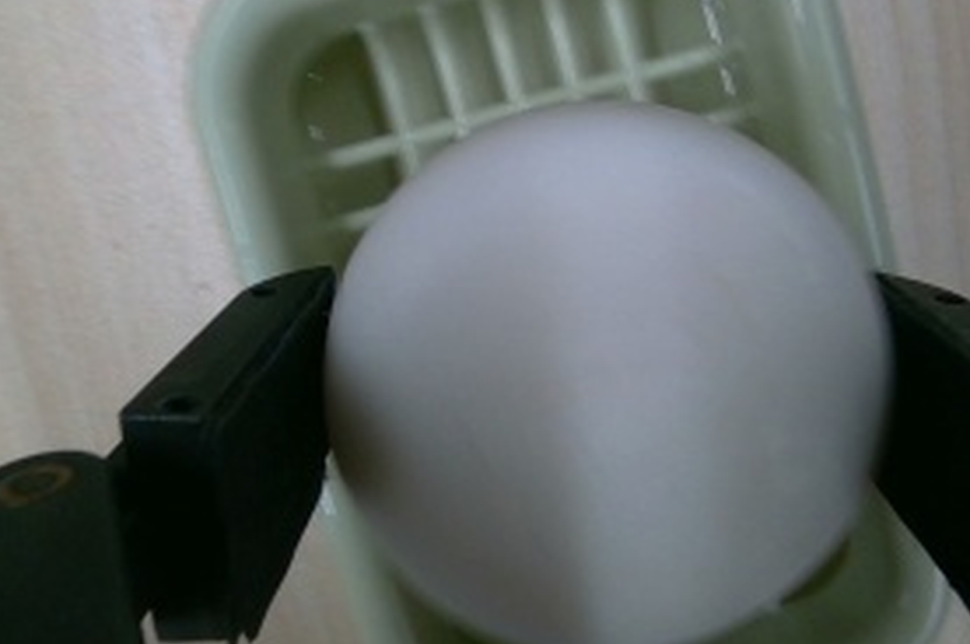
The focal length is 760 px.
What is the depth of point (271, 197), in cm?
10.1
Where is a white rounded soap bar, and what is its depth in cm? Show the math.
Position in the image: (607, 337)
Endpoints: (331, 325), (873, 434)
Span in the image = sqrt((873 - 331)^2 + (434 - 325)^2) = 553 px
Real span ≈ 5.0 cm
Depth = focal length * real span / span in the image = 760 * 5.0 / 553 = 6.9 cm
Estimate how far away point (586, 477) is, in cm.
6.6
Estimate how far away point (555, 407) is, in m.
0.07
